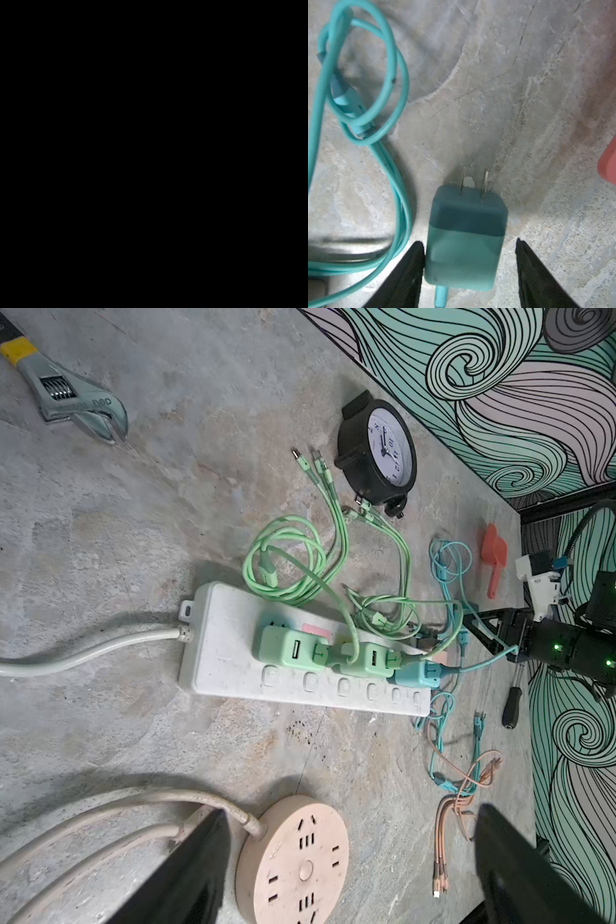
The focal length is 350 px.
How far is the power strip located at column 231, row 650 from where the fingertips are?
~0.192 m.

